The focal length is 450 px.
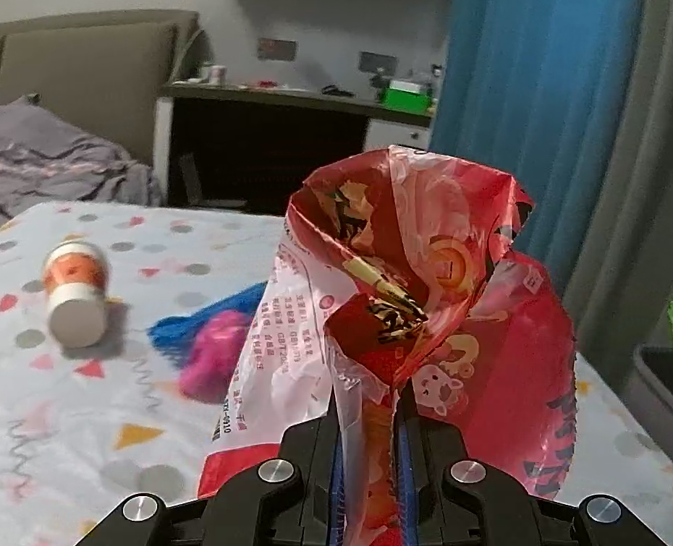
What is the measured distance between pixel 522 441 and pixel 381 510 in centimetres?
4.5

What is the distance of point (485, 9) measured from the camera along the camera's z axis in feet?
3.418

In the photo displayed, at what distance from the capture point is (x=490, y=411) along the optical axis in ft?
0.368

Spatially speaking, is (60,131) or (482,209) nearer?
(482,209)

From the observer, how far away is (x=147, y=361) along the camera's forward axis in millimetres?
336

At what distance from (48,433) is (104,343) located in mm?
115

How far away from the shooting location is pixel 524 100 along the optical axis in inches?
32.92

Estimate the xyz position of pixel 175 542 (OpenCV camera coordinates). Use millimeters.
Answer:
(-30, 47, 64)

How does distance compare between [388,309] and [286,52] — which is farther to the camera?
[286,52]

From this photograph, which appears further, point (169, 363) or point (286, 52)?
point (286, 52)

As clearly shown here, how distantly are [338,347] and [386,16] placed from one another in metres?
2.010

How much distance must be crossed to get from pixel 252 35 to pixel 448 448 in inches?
78.08

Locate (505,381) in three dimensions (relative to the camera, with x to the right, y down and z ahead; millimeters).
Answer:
(47, 30, 114)

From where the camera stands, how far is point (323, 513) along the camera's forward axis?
0.226 ft

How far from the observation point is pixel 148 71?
147.3 centimetres

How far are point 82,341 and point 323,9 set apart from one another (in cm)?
182.8

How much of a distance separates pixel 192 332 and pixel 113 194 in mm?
1072

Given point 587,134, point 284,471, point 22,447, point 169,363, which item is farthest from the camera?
point 587,134

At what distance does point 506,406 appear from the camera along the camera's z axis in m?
0.112

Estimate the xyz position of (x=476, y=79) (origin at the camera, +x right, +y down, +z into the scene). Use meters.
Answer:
(0.372, -0.531, 1.079)

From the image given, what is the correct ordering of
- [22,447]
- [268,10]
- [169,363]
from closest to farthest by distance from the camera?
[22,447] < [169,363] < [268,10]

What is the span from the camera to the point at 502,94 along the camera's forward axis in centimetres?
93.8

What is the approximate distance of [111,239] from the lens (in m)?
0.538
